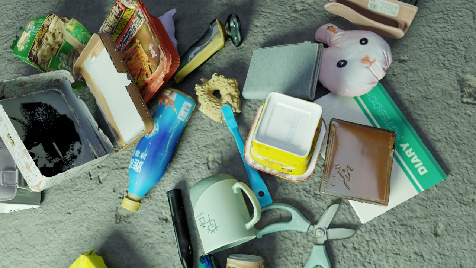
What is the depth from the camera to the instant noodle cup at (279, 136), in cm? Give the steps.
Opposite edges: (300, 98), (274, 175)
Physical size parallel to the image plane ≈ 11.9 cm
Size in pixels = sqrt((300 - 274)^2 + (175 - 98)^2) = 81 px
Focal length ≈ 340 px
Distance from the camera = focal length * physical size / size in pixels = 340 * 11.9 / 81 = 50.0 cm
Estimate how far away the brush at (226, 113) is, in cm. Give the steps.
Opposite edges: (222, 75), (261, 207)
Physical size parallel to the image plane ≈ 23.6 cm
Size in pixels = sqrt((261 - 222)^2 + (207 - 75)^2) = 138 px
Distance from the camera = focal length * physical size / size in pixels = 340 * 23.6 / 138 = 58.1 cm
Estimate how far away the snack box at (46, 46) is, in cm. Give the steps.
Opposite edges: (19, 27), (77, 59)
Physical size parallel to the image plane ≈ 13.0 cm
Size in pixels = sqrt((77 - 19)^2 + (59 - 27)^2) = 66 px
Distance from the camera = focal length * physical size / size in pixels = 340 * 13.0 / 66 = 67.0 cm
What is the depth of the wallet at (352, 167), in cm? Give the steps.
Opposite edges: (365, 125), (353, 200)
Physical size parallel to the image plane ≈ 11.8 cm
Size in pixels = sqrt((365 - 353)^2 + (200 - 125)^2) = 76 px
Distance from the camera = focal length * physical size / size in pixels = 340 * 11.8 / 76 = 52.8 cm
